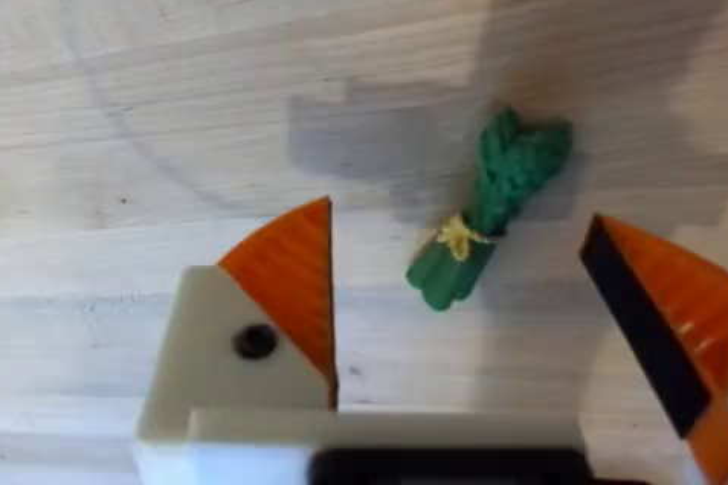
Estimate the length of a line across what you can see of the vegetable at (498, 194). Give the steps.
True size ≈ 9.4 cm
Edges: (436, 310), (537, 122)
Size in the image = √((537 − 436)² + (310 − 122)²) = 213 px
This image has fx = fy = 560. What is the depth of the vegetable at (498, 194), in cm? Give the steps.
Depth = focal length × true size / size in the image = 560 × 9.4 / 213 = 24.7 cm
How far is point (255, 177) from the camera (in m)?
0.273
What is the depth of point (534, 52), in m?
0.215
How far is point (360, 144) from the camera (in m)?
0.251
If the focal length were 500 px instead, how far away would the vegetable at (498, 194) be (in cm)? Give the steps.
Depth = focal length × true size / size in the image = 500 × 9.4 / 213 = 22.1 cm
